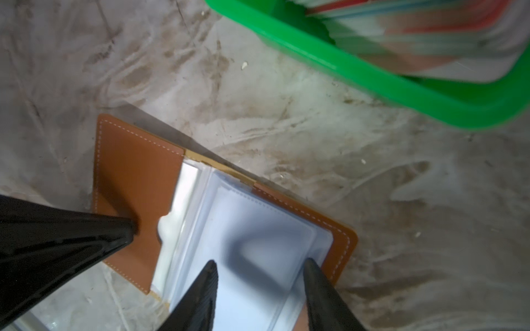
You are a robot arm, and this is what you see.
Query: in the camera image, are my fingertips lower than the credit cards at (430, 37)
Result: yes
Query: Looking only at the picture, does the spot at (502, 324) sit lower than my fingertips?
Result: yes
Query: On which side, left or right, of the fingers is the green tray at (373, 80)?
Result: right
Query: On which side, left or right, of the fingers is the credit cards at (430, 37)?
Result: right
